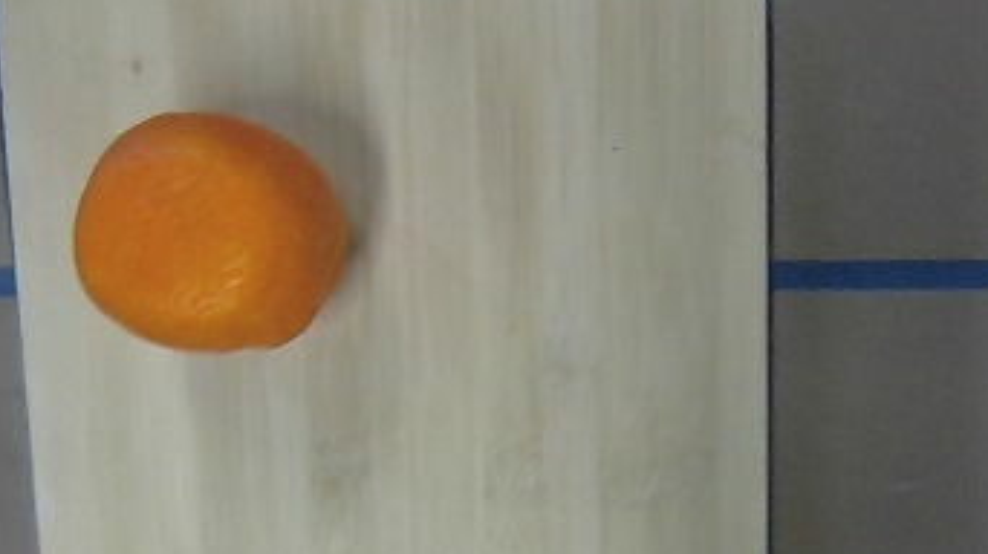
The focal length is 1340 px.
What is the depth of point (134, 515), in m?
0.452
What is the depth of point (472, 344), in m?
0.442
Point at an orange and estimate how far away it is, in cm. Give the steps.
Pixel: (212, 232)
Opposite edges: (85, 193), (340, 277)
Size in pixels = sqrt((340 - 85)^2 + (277 - 193)^2) = 268 px
Physical size: about 7.3 cm
Distance from the camera = focal length * physical size / size in pixels = 1340 * 7.3 / 268 = 36.5 cm
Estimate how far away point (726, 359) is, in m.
0.444
